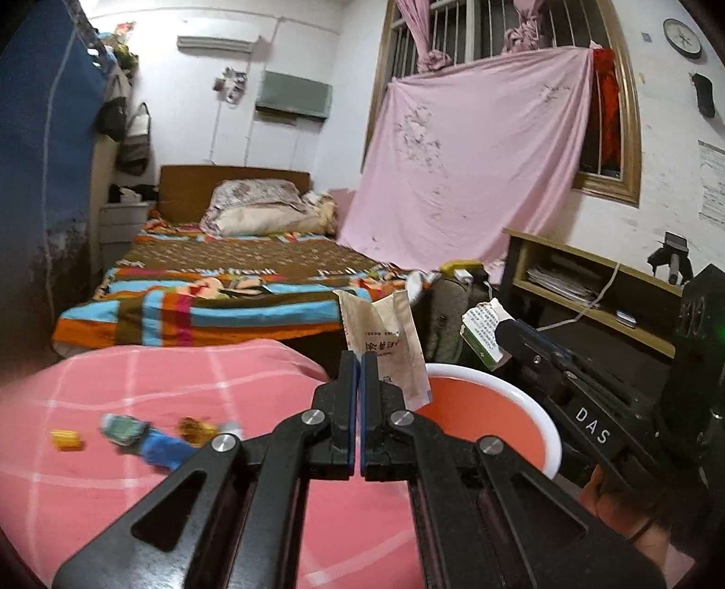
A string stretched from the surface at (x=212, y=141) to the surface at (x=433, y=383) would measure 2605 millimetres.
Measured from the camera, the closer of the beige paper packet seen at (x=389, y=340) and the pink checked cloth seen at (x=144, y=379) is the beige paper packet.
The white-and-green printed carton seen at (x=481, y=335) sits 177 millimetres from the camera.
